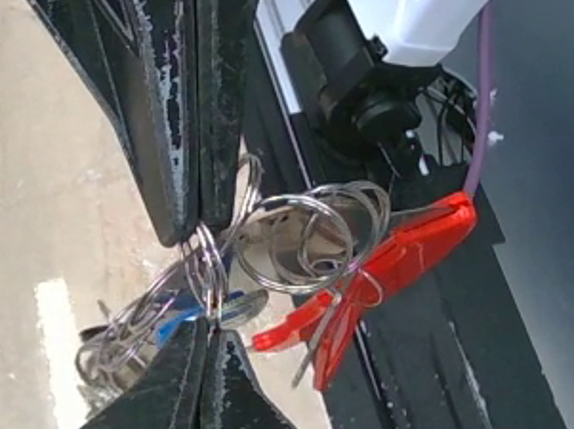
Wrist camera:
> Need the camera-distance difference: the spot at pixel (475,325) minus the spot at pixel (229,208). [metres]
The spot at pixel (475,325) is farther from the camera than the spot at pixel (229,208) by 0.392 metres.
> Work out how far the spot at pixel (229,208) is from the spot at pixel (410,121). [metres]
The vector from the spot at pixel (229,208) to the spot at pixel (410,121) has a length of 0.364 metres.
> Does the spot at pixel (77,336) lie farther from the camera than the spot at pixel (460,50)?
no
